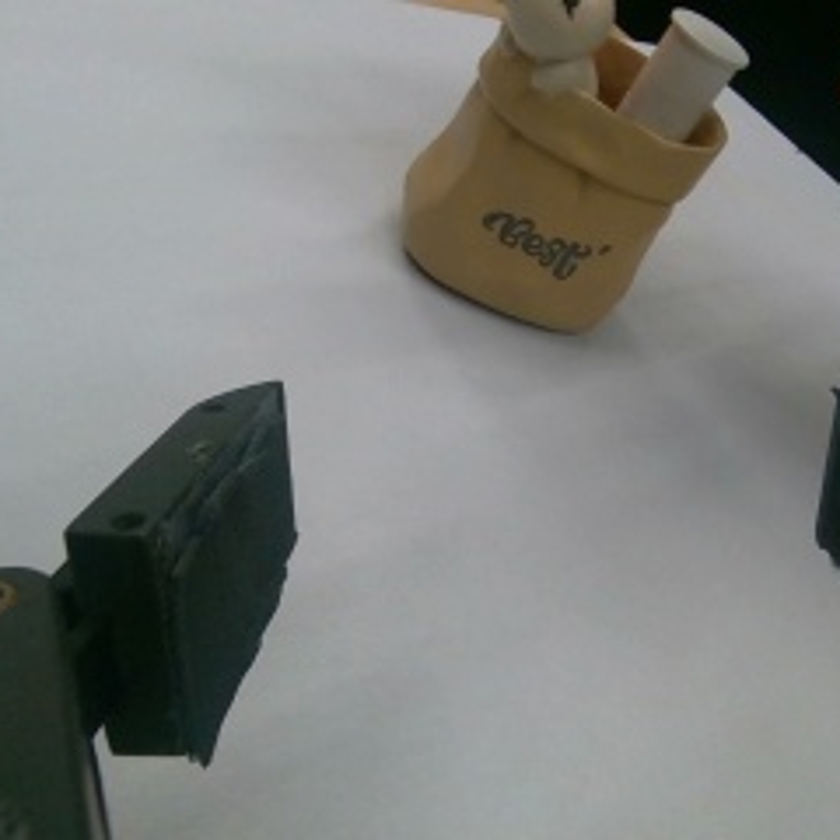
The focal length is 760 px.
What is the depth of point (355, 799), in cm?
14.0
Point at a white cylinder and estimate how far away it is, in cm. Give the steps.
Position in the image: (698, 61)
Endpoints: (653, 60), (717, 97)
Apparent size = sqrt((717 - 653)^2 + (97 - 60)^2) = 74 px
Physical size ≈ 2.2 cm
Depth = focal length * physical size / apparent size = 760 * 2.2 / 74 = 22.6 cm
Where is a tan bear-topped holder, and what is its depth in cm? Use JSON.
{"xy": [544, 190], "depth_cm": 22.2}
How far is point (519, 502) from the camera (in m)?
0.21
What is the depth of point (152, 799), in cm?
12.8
